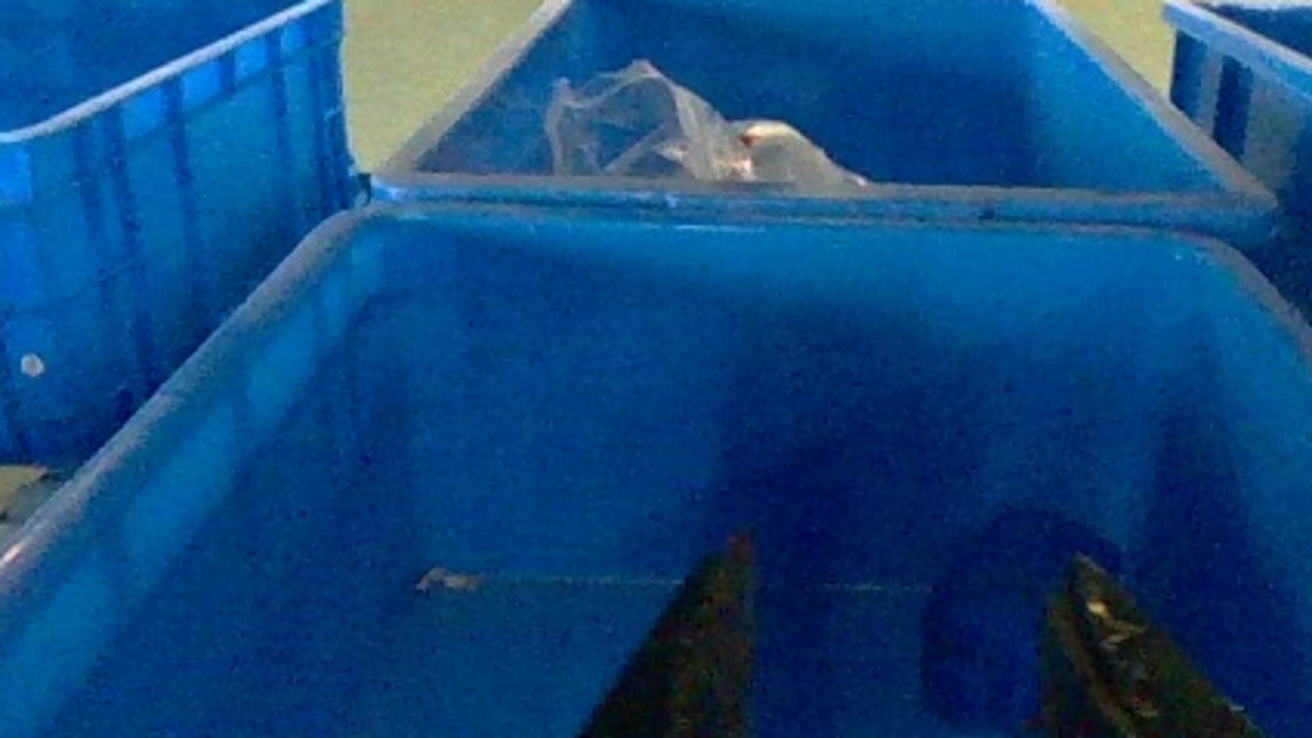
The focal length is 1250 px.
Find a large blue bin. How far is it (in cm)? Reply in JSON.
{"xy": [1063, 140], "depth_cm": 76.7}
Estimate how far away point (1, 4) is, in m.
0.880
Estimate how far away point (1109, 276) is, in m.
0.444
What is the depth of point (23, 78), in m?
0.897
